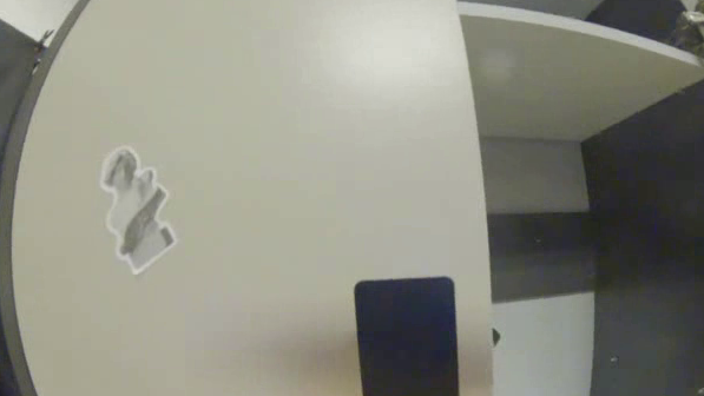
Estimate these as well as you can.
Seen from the camera, the point at (435, 317) lies at a depth of 0.100 m.
Seen from the camera, the point at (368, 92) lies at a depth of 0.170 m.
Seen from the camera, the point at (627, 121) lies at a depth of 0.357 m.
Seen from the camera, the point at (172, 193) lies at a depth of 0.160 m.
Seen from the camera, the point at (231, 285) lies at a depth of 0.151 m.
Seen from the camera, the point at (252, 88) lies at a depth of 0.172 m.
